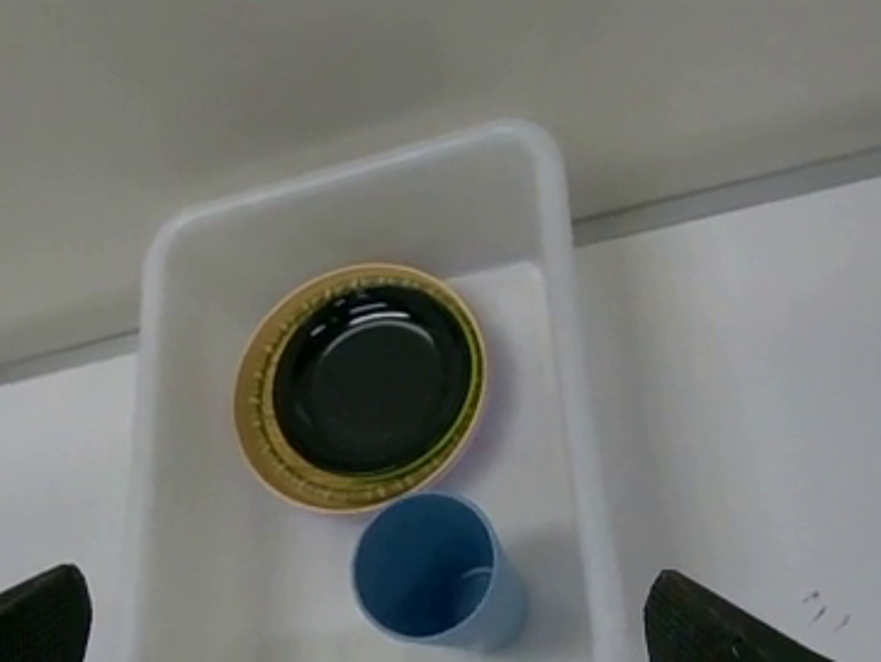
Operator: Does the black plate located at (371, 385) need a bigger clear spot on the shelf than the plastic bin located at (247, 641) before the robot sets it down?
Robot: no
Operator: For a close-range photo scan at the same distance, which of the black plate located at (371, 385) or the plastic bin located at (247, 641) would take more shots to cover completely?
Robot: the plastic bin
